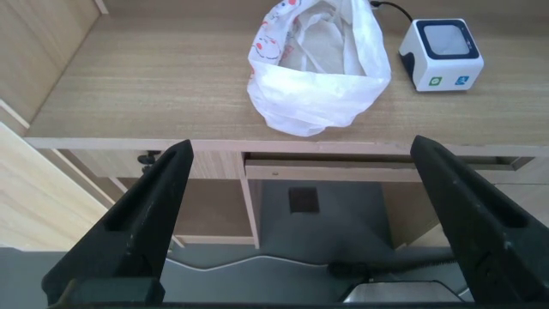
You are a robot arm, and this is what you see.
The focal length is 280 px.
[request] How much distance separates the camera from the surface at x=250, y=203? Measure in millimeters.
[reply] 697 mm.
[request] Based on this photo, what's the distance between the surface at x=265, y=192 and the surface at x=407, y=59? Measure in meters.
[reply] 0.780 m.
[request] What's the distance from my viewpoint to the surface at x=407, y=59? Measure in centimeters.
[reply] 49.8 cm.
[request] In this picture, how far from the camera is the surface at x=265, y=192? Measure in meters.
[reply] 1.163 m.
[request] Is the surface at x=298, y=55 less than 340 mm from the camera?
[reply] No.
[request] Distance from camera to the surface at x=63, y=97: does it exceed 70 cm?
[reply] No.
